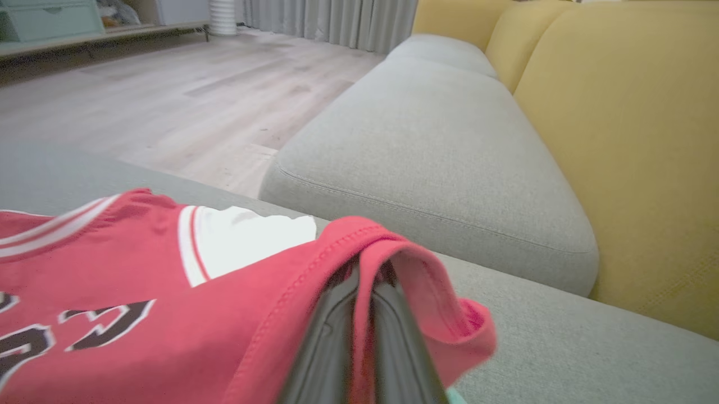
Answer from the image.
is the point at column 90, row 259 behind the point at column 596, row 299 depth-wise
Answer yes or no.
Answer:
No.
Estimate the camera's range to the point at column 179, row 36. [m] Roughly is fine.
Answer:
2.40 meters.
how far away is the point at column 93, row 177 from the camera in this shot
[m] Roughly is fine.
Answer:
0.30 meters.
